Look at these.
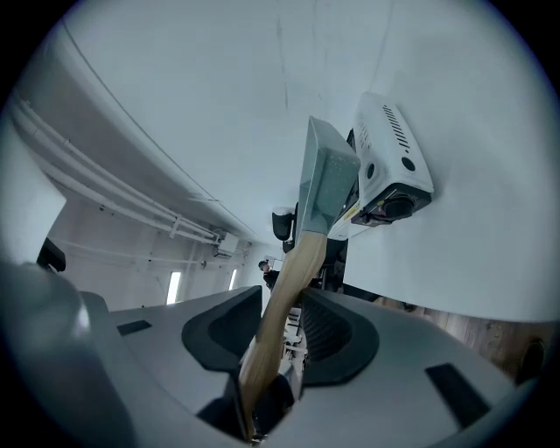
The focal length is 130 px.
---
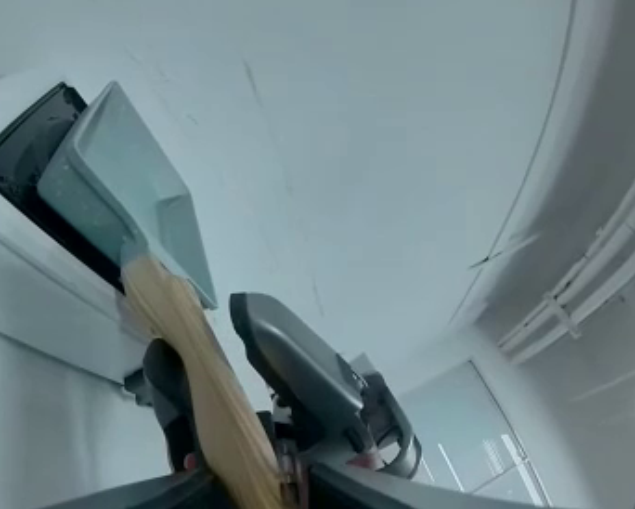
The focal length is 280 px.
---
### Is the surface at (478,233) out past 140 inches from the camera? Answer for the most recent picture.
No

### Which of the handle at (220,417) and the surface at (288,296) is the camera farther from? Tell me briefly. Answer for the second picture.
the surface at (288,296)

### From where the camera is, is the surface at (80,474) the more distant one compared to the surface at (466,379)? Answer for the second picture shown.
No

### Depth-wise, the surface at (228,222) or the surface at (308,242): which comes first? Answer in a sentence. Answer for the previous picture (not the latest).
The surface at (308,242) is closest.

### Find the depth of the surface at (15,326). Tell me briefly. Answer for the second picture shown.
About 3.9 inches.

